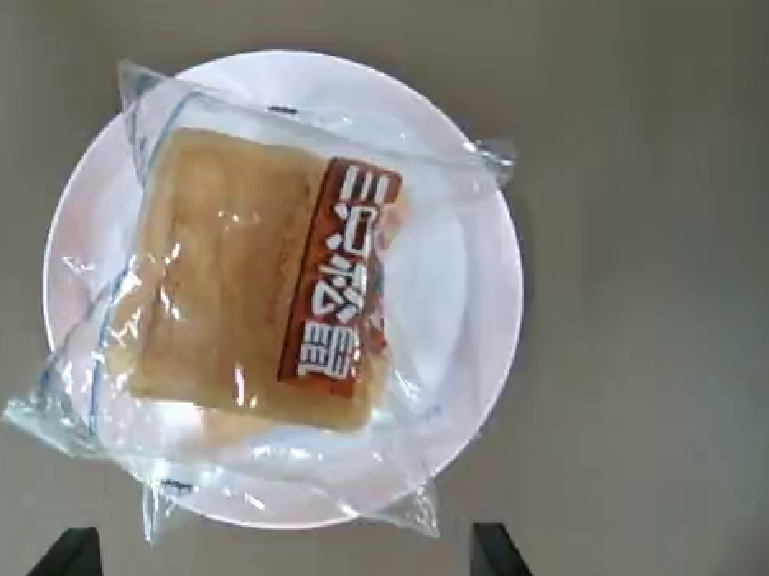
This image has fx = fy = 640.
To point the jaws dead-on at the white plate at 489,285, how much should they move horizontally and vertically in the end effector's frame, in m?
0.072 m right, 0.051 m up
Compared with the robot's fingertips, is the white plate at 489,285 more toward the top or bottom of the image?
top
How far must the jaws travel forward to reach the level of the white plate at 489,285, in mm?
about 100 mm
